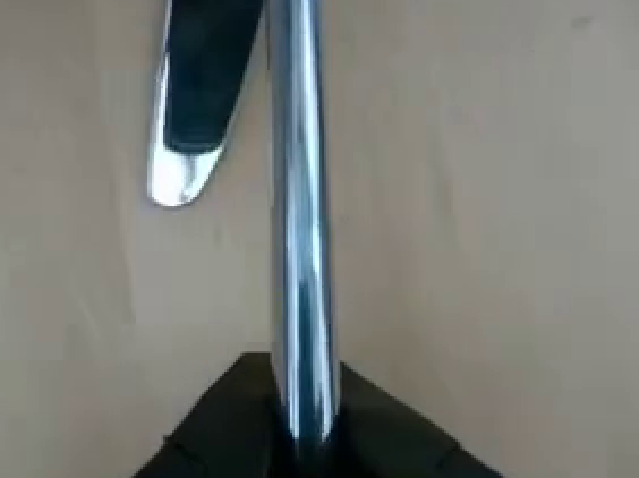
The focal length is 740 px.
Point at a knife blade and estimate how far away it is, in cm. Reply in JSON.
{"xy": [209, 57], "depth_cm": 13.7}
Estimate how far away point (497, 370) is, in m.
0.122
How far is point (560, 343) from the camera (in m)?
0.121
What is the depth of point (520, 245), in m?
0.123
